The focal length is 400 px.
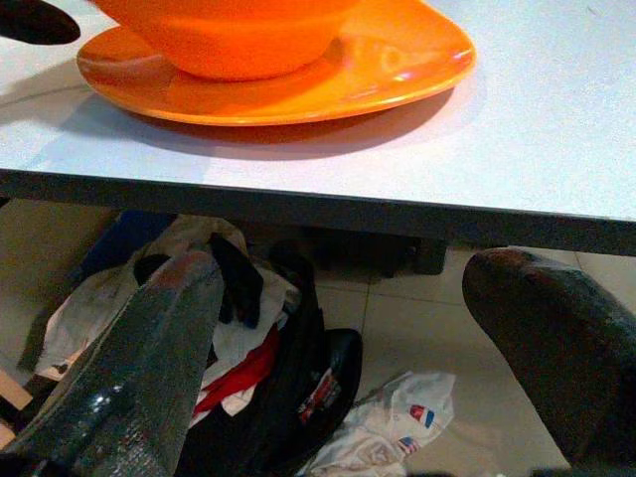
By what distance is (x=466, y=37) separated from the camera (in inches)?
8.62

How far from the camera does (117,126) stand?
197mm

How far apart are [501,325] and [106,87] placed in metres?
0.206

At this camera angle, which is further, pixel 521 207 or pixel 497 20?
pixel 497 20

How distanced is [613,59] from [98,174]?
0.285 metres

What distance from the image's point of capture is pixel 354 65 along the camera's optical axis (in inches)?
8.95

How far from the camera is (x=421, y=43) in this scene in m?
0.235

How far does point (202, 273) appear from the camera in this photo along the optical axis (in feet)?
0.278

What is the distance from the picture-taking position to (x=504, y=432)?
2.393ft

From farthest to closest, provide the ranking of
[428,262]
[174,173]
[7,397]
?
1. [428,262]
2. [7,397]
3. [174,173]

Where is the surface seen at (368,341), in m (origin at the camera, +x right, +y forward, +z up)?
(0.111, 0.898, -0.229)

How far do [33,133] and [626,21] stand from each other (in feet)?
1.243

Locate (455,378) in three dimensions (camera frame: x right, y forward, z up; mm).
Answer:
(280, 819, -284)

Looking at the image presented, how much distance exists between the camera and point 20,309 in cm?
67.1

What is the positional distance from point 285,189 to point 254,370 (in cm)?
54.5

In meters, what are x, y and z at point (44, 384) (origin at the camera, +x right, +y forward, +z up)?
(-0.438, 0.636, -0.230)

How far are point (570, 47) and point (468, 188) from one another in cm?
17.2

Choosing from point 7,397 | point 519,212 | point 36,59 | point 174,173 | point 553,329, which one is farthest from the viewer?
point 7,397

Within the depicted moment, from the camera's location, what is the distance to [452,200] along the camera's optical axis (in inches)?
5.77

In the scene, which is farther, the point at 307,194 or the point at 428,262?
the point at 428,262

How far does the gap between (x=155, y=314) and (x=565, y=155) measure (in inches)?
6.71

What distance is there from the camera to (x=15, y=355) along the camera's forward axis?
66.3 cm
